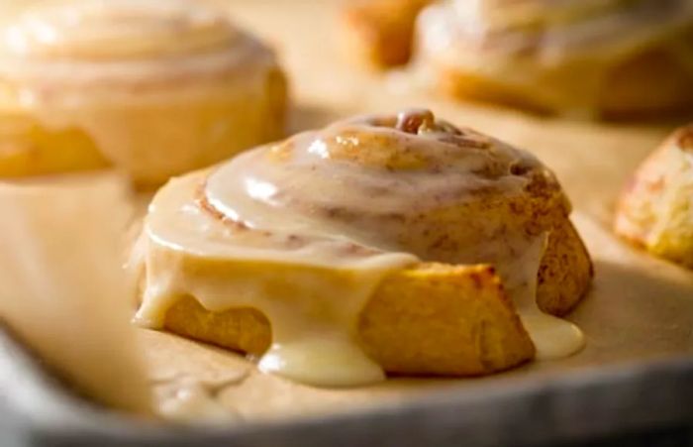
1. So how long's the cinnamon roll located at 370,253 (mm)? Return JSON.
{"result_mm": 95}
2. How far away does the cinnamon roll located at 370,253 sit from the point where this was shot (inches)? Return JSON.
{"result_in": 16.1}
